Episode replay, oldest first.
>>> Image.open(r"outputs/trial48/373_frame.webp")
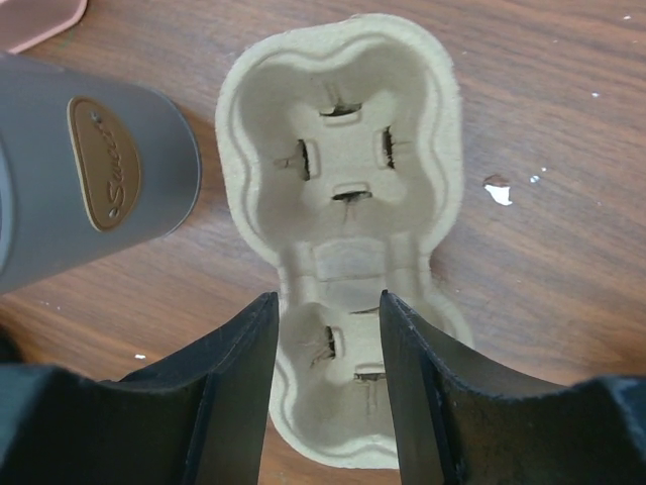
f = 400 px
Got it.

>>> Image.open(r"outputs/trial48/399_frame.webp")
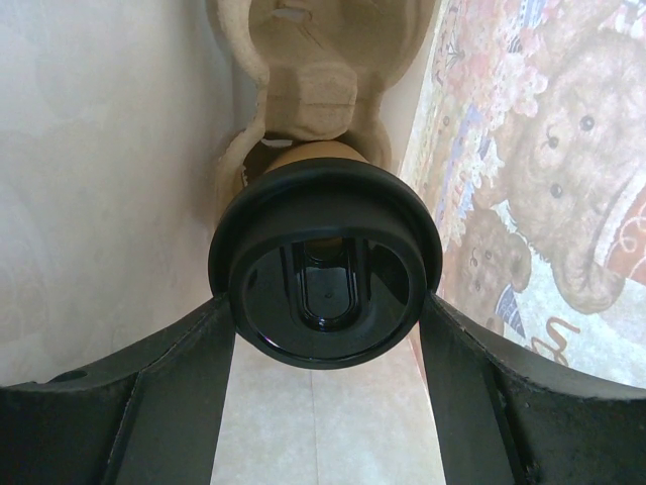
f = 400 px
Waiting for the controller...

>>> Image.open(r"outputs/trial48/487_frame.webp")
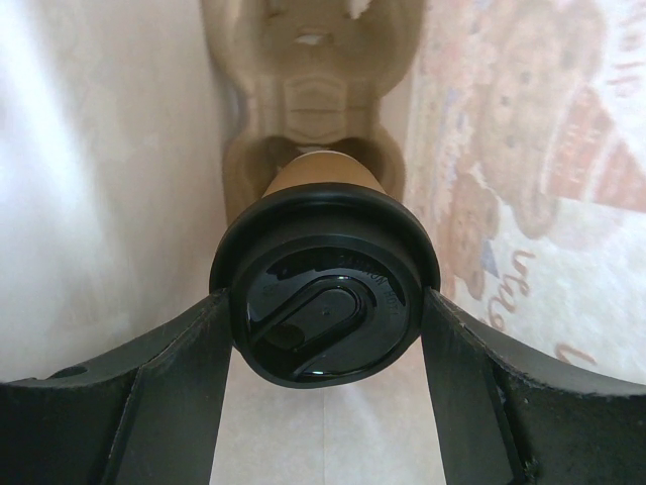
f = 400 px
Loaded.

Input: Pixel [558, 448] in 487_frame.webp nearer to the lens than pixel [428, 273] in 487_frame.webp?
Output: Yes
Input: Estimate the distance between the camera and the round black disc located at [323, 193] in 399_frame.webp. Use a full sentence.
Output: Relative to the camera, the round black disc located at [323, 193] in 399_frame.webp sits at a depth of 13.1 centimetres.
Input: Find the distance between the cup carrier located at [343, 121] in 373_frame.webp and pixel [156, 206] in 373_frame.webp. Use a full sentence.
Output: The straight-line distance between the cup carrier located at [343, 121] in 373_frame.webp and pixel [156, 206] in 373_frame.webp is 11.2 centimetres.
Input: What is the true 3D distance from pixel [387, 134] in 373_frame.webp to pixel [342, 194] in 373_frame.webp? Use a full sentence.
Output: Pixel [387, 134] in 373_frame.webp and pixel [342, 194] in 373_frame.webp sit about 3.9 centimetres from each other.
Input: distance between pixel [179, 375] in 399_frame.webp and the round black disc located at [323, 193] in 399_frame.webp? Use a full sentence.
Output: Measured point to point, pixel [179, 375] in 399_frame.webp and the round black disc located at [323, 193] in 399_frame.webp are 7.1 centimetres apart.
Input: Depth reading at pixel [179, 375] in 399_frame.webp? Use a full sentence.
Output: The image puts pixel [179, 375] in 399_frame.webp at a depth of 8.8 centimetres.
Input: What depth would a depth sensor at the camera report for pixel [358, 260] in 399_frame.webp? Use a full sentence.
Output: The camera is separated from pixel [358, 260] in 399_frame.webp by 13.6 centimetres.
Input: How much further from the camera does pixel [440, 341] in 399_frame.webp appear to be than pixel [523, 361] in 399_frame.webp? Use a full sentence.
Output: Taking pixel [523, 361] in 399_frame.webp as the reference, pixel [440, 341] in 399_frame.webp is farther away by 3.1 centimetres.
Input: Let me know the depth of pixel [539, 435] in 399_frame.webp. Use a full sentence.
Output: The estimated depth of pixel [539, 435] in 399_frame.webp from the camera is 6.1 centimetres.
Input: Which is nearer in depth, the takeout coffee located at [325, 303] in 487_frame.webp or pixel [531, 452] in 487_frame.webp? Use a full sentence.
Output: The takeout coffee located at [325, 303] in 487_frame.webp and pixel [531, 452] in 487_frame.webp differ in depth, and the closer of them is pixel [531, 452] in 487_frame.webp.
